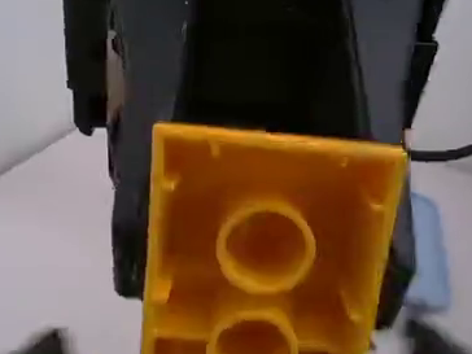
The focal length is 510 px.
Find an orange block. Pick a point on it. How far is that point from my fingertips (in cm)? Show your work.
Where the fingertips would meet: pixel (238, 352), depth ≈ 9.5 cm
Orange block: pixel (271, 224), depth ≈ 6.5 cm
Forward = object depth - fingertip depth = 6.5 - 9.5 = -3.0 cm
Right of the fingertips ≈ 0.4 cm
Down from the fingertips ≈ -2.7 cm
Distance = sqrt(forward^2 + right^2 + down^2) = sqrt((-3.0)^2 + 0.4^2 + (-2.7)^2) = 4.1 cm
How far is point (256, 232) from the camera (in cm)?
6.7
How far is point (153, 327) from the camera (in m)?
0.07
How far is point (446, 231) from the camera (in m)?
0.73
